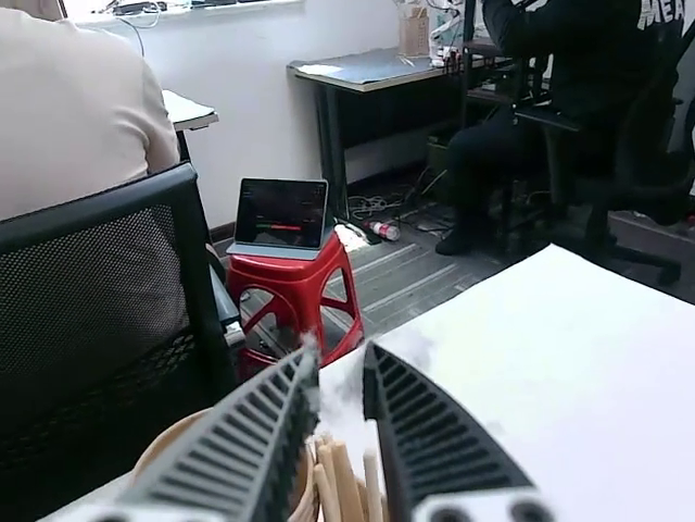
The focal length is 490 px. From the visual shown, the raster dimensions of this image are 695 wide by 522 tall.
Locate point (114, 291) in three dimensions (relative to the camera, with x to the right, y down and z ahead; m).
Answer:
(-0.235, 0.037, 0.518)

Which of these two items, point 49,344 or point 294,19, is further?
point 294,19

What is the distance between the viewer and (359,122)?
7.242 ft

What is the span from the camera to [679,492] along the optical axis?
36.5 cm

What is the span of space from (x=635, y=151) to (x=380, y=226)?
96.0 cm

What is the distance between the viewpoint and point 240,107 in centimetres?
194.2

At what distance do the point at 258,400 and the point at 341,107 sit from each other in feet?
6.956

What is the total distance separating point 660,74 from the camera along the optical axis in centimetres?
130.3

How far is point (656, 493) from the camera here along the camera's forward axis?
0.365 meters

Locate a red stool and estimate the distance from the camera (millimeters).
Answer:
(291, 285), 1196 millimeters

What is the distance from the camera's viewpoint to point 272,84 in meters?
1.976

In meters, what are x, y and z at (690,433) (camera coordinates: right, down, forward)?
(0.288, 0.144, 0.401)

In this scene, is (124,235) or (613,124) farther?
(613,124)

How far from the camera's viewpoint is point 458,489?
0.080 meters

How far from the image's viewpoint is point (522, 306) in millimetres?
520

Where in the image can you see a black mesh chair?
(97,294)

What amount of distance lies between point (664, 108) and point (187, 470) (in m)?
1.638

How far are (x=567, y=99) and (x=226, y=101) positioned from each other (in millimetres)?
1196

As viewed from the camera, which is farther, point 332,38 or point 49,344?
point 332,38
